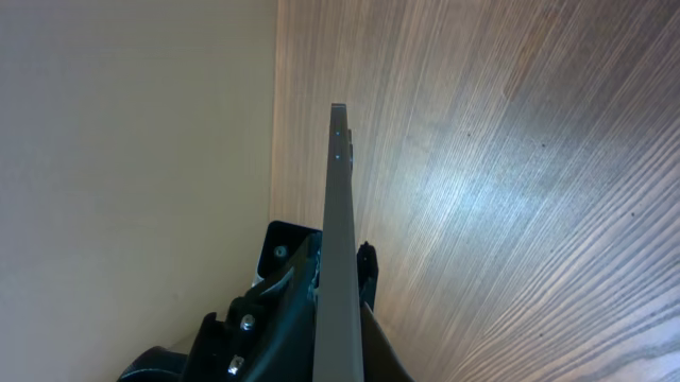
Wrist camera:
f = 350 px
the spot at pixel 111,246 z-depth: 56 cm
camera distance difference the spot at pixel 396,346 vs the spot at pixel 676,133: 39 cm
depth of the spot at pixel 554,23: 31 cm
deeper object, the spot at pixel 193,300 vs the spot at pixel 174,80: The spot at pixel 193,300
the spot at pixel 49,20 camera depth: 36 cm
